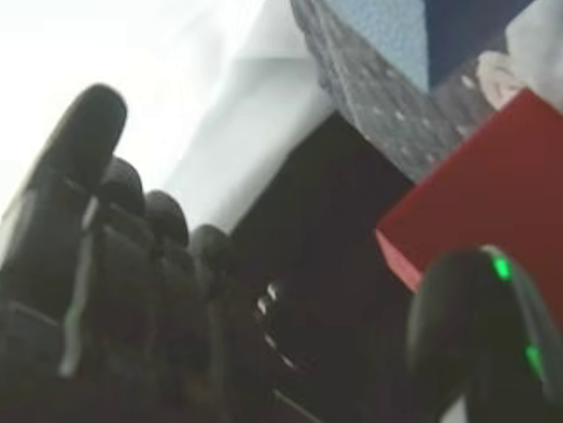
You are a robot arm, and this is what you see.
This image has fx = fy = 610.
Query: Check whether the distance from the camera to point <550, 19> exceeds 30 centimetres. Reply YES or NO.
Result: NO
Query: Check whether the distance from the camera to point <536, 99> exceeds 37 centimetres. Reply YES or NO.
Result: NO
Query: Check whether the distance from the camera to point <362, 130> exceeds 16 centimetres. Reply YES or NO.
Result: YES
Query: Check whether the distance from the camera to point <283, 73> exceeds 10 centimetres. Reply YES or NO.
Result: YES
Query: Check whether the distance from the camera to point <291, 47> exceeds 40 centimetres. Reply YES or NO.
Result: NO
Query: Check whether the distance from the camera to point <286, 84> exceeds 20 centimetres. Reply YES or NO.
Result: YES
